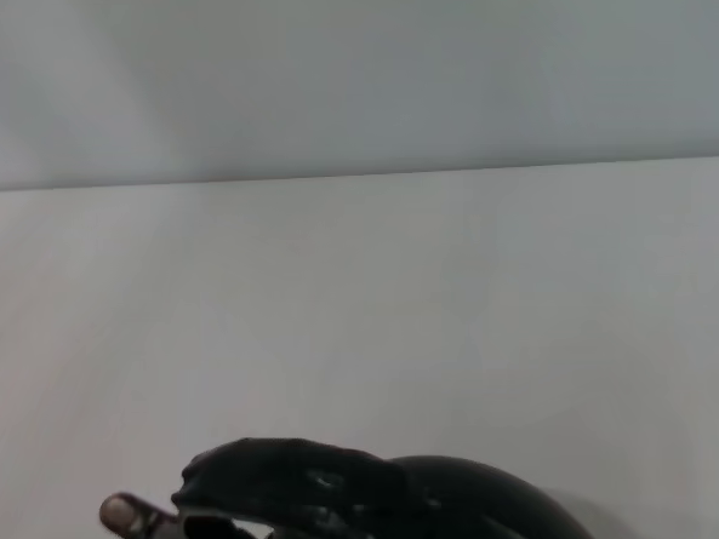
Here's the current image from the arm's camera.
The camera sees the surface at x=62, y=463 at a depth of 16.9 in.
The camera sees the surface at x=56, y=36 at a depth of 20.6 in.
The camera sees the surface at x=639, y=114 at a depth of 16.2 in.
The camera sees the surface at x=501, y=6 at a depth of 15.2 in.
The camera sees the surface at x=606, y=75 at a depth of 15.7 in.
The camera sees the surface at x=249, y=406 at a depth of 15.9 in.
